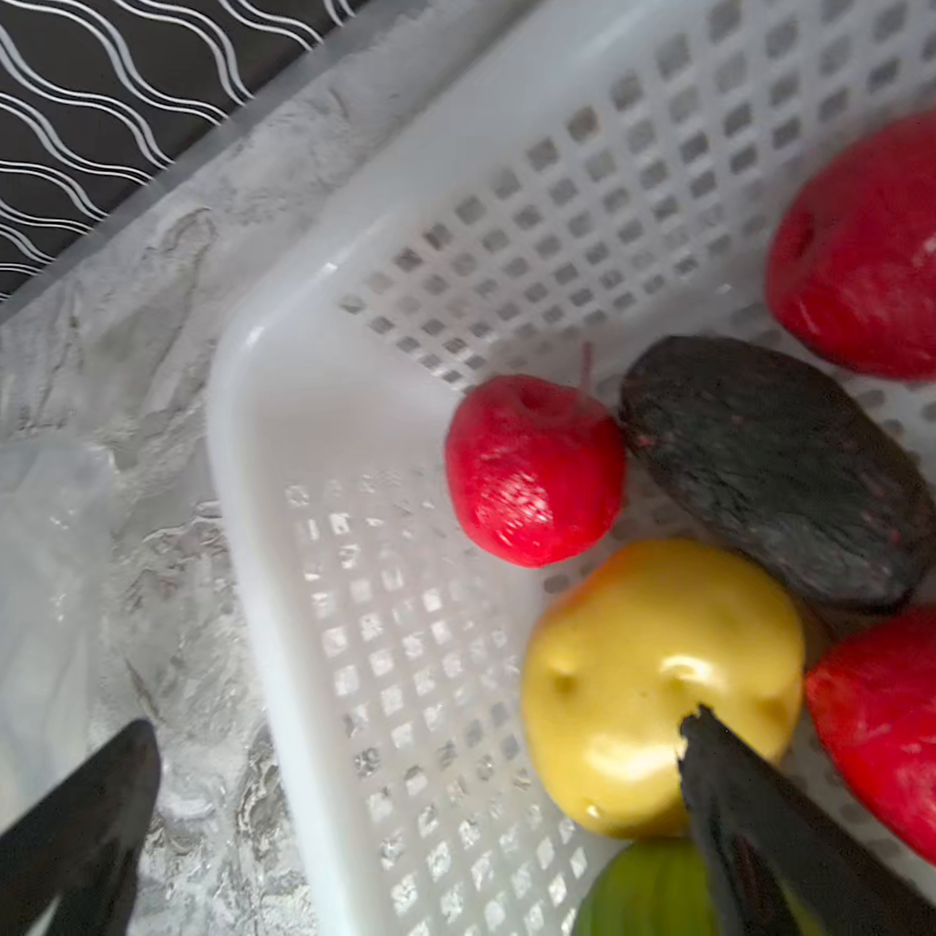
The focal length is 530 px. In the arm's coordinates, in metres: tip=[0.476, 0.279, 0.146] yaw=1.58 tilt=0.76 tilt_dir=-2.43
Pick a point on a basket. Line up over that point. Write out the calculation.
Basket: at (570, 209)
Spot straight below the gripper: (551, 644)
Error right in the image ≈ 0.014 m
Error up in the image ≈ 0.114 m
Image right, in the arm's axes = (cos(yaw), sin(yaw)) = (cos(1.58), sin(1.58)) = (-0.009, 1.000)
Image up, in the arm's axes = (-sin(yaw), cos(yaw)) = (-1.000, -0.009)
Move = error right * image right + error up * image up = 0.014 * (-0.009, 1.000) + 0.114 * (-1.000, -0.009) = (-0.114, 0.013) m
Target = tip + move = (0.476, 0.279) + (-0.114, 0.013) = (0.362, 0.292) m
Length of the move = sqrt((-0.114)^2 + 0.013^2) = 0.115 m
Lined up before moving (within 0.02 m)? 0.115 >= 0.02, so no
